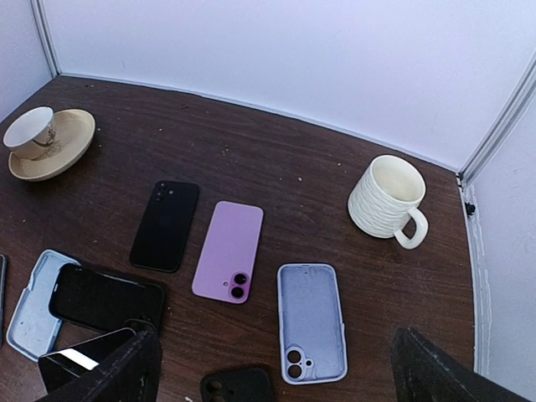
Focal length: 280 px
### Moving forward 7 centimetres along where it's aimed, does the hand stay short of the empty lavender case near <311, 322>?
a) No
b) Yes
b)

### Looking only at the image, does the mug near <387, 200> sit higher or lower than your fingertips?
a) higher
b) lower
a)

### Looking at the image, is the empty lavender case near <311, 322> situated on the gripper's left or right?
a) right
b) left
a)

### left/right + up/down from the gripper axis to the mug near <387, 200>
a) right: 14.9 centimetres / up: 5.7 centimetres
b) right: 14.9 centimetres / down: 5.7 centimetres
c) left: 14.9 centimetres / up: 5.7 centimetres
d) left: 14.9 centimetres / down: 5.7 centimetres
b)

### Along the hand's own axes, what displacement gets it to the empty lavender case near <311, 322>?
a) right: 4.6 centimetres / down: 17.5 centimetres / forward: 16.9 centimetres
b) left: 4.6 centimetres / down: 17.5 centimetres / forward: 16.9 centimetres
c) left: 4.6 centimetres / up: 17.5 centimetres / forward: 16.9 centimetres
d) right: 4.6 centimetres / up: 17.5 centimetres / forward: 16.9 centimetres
a)

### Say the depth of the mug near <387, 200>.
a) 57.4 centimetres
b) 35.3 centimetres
b)

